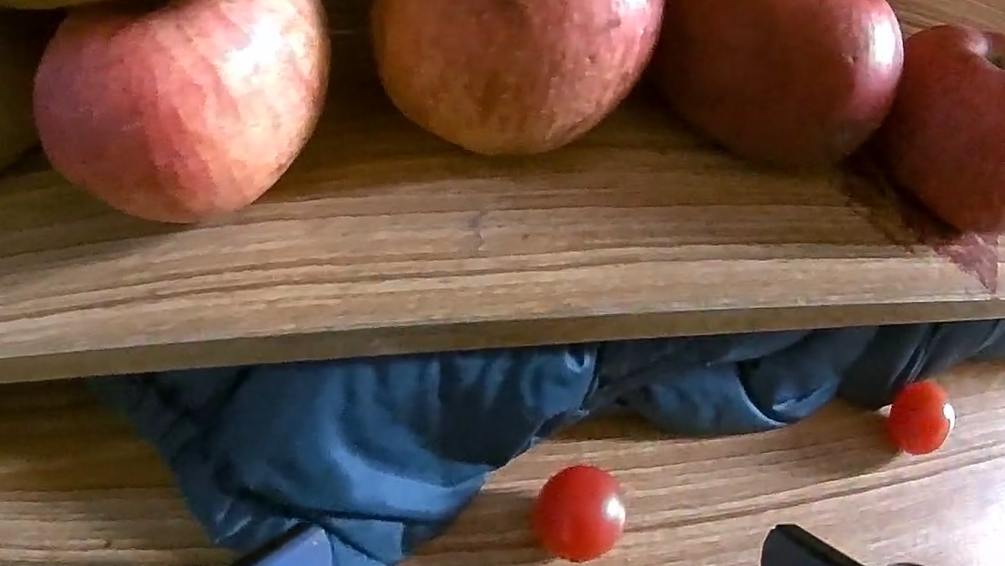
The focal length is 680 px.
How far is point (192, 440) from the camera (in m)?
0.154
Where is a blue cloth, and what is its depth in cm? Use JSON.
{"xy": [369, 451], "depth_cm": 15.6}
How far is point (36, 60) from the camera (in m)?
0.114
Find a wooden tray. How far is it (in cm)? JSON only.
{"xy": [390, 241], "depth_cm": 14.1}
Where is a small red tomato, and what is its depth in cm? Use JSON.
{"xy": [577, 517], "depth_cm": 16.8}
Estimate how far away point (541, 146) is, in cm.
14.5
